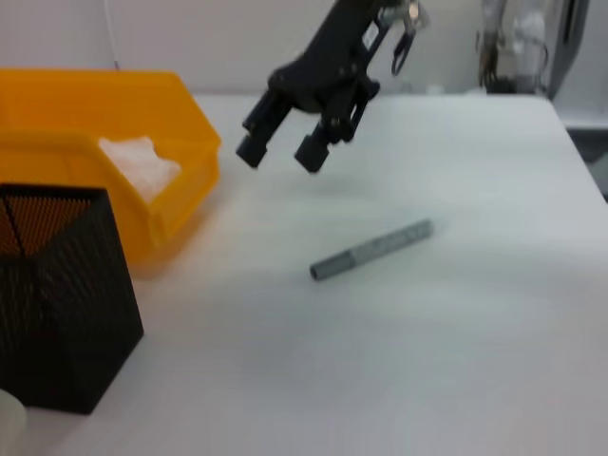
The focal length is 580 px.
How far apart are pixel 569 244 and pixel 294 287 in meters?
0.220

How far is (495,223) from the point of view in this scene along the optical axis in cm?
48.9

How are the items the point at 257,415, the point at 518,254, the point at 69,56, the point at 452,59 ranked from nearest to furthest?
the point at 257,415
the point at 518,254
the point at 69,56
the point at 452,59

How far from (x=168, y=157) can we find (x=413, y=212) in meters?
0.225

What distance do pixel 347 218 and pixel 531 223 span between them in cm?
15.3

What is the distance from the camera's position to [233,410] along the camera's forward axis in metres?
0.328

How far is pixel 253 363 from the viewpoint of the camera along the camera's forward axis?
36.0 centimetres

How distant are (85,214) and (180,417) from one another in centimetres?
12.4

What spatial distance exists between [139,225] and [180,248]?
0.071 m

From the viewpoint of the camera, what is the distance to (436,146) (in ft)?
2.082

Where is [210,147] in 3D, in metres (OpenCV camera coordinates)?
(-0.076, -0.072, 0.504)

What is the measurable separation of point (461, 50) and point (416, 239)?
2232 millimetres

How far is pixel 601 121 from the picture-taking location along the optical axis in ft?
6.617

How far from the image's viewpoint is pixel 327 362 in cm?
35.7

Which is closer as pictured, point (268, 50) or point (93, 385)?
point (93, 385)

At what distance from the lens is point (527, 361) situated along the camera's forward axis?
35.0cm

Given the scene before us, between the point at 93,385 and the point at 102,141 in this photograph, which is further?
the point at 102,141

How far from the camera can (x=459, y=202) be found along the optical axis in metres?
0.524

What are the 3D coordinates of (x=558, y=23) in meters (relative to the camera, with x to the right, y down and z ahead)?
(0.848, -0.674, 1.900)

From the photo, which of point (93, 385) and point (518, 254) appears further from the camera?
point (518, 254)

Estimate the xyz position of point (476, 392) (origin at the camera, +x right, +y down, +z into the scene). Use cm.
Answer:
(10.2, 9.3, 33.1)

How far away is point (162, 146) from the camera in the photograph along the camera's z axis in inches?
20.58

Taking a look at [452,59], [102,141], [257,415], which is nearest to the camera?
[257,415]
